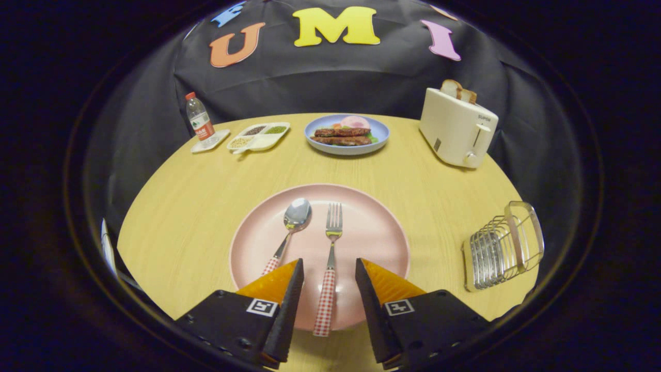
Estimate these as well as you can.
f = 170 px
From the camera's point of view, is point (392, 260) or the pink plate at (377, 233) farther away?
The pink plate at (377, 233).

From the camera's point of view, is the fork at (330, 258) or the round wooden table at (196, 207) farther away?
The round wooden table.

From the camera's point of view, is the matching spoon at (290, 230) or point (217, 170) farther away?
Point (217, 170).

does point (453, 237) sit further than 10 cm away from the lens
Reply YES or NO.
YES.

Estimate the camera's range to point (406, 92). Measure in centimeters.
Approximately 50.7 cm.

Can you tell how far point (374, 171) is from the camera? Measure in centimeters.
Approximately 29.4 cm.

